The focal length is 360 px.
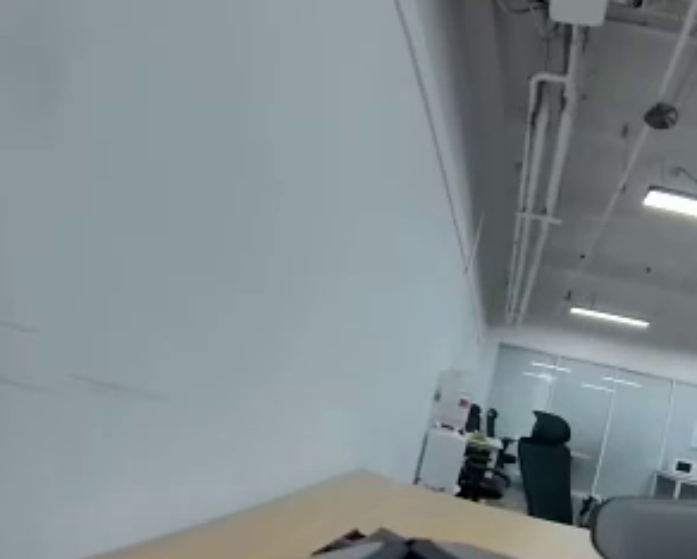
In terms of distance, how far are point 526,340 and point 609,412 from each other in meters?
1.448

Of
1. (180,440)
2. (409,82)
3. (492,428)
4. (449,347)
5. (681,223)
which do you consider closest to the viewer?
(180,440)

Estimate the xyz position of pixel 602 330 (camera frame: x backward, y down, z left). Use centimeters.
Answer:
(-395.4, 52.7, -327.3)

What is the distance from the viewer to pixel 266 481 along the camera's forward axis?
2.202ft

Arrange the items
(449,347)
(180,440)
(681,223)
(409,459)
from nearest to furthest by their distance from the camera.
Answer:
(180,440), (409,459), (449,347), (681,223)

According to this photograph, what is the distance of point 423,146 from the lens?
1.382m

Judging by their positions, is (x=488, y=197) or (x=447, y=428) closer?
(x=447, y=428)

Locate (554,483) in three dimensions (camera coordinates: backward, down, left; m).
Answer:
(-1.360, 0.953, -0.993)

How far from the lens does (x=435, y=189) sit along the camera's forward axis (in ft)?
5.289

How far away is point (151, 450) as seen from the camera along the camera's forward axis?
1.425 ft

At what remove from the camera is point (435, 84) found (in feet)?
4.564

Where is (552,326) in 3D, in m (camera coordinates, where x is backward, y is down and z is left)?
(-4.142, 0.507, -2.600)

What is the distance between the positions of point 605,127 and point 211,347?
10.439 feet

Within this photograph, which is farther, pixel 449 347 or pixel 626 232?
pixel 626 232

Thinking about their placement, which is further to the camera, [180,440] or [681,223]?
[681,223]

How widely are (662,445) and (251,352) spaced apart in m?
5.231

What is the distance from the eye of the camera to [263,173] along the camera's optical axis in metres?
0.621

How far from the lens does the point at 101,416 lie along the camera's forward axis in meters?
0.377

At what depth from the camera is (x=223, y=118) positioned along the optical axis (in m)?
0.528

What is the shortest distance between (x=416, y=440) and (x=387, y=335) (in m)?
1.020

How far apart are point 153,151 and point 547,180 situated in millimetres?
2660

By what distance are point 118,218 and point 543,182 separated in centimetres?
274.0

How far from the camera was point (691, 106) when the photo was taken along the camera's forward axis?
1.910 meters
